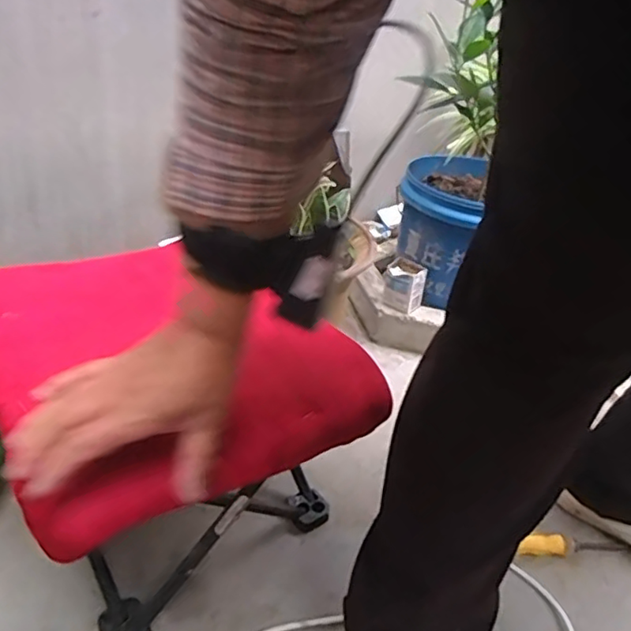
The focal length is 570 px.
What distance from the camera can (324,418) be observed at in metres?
0.48

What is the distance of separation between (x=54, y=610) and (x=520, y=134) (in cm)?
60.5

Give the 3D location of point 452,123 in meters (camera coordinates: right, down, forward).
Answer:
(0.283, -0.395, 1.168)

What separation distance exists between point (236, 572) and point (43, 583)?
0.20 metres

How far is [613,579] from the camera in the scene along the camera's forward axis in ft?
2.15

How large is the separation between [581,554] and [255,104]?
0.65 meters

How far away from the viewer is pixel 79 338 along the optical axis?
1.683 ft

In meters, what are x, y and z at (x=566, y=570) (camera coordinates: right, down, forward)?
(0.293, 0.298, 0.662)

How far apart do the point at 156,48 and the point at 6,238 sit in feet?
1.14

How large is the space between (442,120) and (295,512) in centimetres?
84.2

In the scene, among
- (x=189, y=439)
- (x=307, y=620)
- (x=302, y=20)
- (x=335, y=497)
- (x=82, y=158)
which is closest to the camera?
(x=302, y=20)

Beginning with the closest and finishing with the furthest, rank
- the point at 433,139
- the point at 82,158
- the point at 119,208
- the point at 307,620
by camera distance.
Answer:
1. the point at 307,620
2. the point at 82,158
3. the point at 119,208
4. the point at 433,139

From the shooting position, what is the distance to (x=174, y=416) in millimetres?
371

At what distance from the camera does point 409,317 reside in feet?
3.14

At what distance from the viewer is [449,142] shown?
3.915ft

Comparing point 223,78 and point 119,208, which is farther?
point 119,208

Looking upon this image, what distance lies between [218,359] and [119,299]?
0.23 m

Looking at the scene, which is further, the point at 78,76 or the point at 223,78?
the point at 78,76

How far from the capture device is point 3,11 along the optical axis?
2.251ft

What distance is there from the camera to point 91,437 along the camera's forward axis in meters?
0.35

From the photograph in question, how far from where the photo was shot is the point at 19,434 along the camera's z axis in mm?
377

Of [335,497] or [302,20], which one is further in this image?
[335,497]

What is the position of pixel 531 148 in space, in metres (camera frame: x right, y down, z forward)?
(0.137, -0.106, 0.360)
